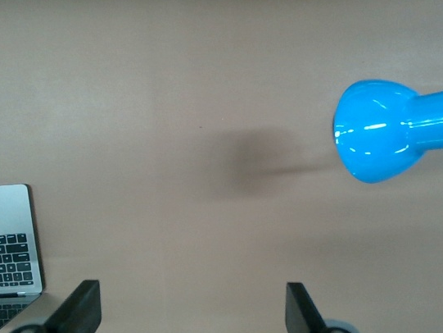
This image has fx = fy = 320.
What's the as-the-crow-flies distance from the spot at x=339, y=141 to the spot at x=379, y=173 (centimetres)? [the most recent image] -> 5.5 cm.
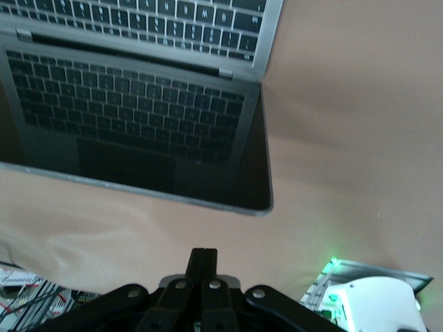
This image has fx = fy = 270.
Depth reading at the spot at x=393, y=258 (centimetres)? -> 46.9 cm.
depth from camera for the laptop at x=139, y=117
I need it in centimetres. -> 22.5 cm.
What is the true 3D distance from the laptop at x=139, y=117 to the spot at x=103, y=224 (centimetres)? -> 32.6 cm.
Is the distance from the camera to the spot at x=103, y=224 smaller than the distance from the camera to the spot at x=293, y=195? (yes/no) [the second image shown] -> No.
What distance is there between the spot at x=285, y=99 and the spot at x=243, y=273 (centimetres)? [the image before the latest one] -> 33.2 cm.
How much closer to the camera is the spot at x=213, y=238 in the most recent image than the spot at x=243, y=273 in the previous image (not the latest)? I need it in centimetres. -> 12.2 cm.
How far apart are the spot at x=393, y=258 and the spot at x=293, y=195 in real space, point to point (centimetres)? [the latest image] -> 23.8 cm.
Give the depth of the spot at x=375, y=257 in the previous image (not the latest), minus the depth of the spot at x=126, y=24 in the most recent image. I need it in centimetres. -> 32.5 cm.
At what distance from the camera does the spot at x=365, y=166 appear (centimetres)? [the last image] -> 35.9 cm.
